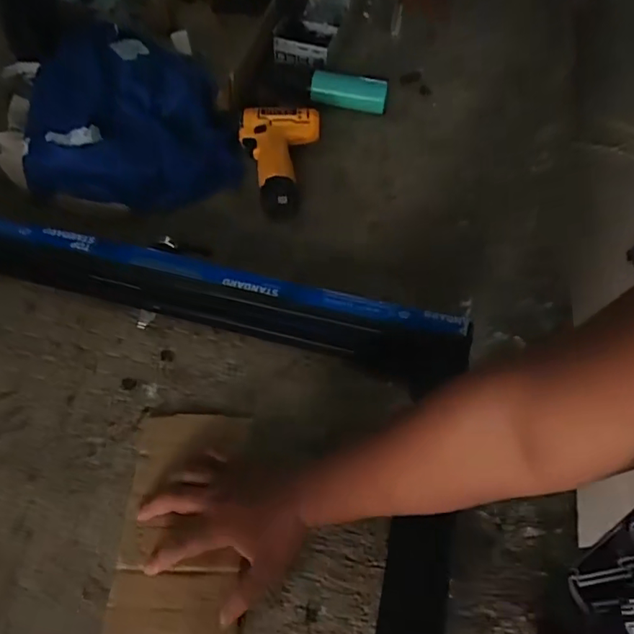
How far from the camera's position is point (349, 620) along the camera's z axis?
1.570 feet

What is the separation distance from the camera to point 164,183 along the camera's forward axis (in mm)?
702

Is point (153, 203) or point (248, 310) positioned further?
point (153, 203)

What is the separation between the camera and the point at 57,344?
2.023ft

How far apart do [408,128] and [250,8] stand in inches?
14.75

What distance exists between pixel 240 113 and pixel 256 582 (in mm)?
598

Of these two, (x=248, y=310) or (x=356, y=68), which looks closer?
(x=248, y=310)

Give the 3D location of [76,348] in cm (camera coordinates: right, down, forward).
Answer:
(-27.9, 3.6, 61.6)

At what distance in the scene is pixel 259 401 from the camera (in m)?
0.599

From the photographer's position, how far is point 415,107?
87.1 centimetres

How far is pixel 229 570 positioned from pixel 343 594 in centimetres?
10.8

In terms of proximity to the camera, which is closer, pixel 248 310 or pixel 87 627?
pixel 87 627

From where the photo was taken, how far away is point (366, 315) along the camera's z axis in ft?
1.933

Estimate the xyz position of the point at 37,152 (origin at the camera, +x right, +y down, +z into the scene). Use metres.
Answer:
(-0.360, -0.212, 0.683)

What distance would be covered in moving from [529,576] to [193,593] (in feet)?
1.027

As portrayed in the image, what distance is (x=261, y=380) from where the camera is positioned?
612 millimetres

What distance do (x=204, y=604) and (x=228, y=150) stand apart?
0.559 metres

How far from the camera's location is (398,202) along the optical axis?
0.793m

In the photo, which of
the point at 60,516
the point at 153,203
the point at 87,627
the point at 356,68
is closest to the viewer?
the point at 87,627

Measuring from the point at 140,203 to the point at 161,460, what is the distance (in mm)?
336

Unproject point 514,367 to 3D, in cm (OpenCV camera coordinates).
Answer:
(12.9, 3.3, 34.6)

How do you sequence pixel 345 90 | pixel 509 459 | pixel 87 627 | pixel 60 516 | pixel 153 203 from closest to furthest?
pixel 509 459, pixel 87 627, pixel 60 516, pixel 153 203, pixel 345 90

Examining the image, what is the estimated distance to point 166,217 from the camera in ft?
2.288
